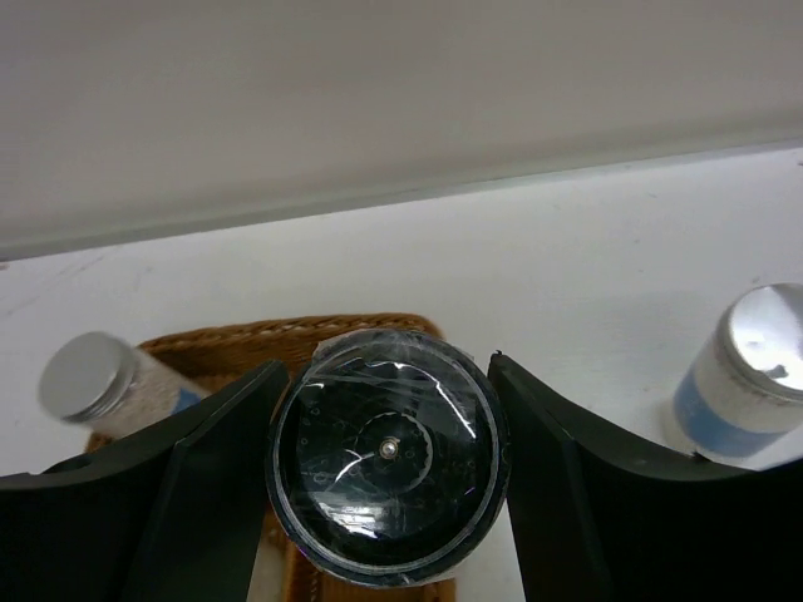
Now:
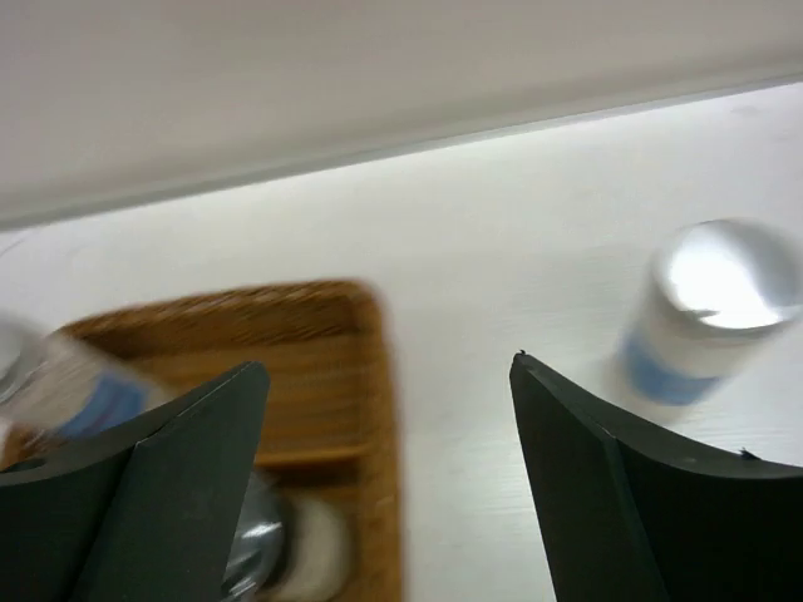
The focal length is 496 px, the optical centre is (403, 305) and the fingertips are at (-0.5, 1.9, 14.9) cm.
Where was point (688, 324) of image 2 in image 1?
[749, 379]
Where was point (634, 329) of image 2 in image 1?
[689, 378]
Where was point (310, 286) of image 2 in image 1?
[373, 321]
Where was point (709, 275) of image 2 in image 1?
[773, 335]
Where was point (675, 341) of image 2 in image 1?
[735, 395]
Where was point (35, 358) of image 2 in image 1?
[133, 373]
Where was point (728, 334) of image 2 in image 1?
[792, 393]
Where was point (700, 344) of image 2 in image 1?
[762, 400]
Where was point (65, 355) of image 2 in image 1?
[155, 371]
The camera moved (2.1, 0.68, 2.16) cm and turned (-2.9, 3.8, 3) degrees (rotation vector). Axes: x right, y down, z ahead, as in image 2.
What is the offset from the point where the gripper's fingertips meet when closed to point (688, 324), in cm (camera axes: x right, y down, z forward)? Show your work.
Same point in image 1: (749, 379)
Lens distortion: small, but the parallax is too slight for a reliable depth
Estimated depth ≈ 21.9 cm
Right of the camera = (x − centre x) × depth / focal length = (688 − 403) × 21.9 / 496 = 12.6 cm
Down from the camera = (y − centre y) × depth / focal length = (324 − 305) × 21.9 / 496 = 0.8 cm
Offset = (right, down, depth) − fingertips = (12.6, 0.8, 21.9) − (-0.5, 1.9, 14.9) = (13.1, -1.1, 7.0) cm
Would the fingertips close on that exact spot? no
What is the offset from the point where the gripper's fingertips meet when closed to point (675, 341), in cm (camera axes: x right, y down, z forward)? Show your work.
Same point in image 1: (735, 395)
Lens distortion: small, but the parallax is too slight for a reliable depth
Estimated depth ≈ 23.5 cm
Right of the camera ≈ 13.1 cm
Down from the camera ≈ 1.7 cm
Offset = (right, down, depth) − fingertips = (13.1, 1.7, 23.5) − (-0.5, 1.9, 14.9) = (13.6, -0.2, 8.6) cm
Would the fingertips close on that exact spot? no
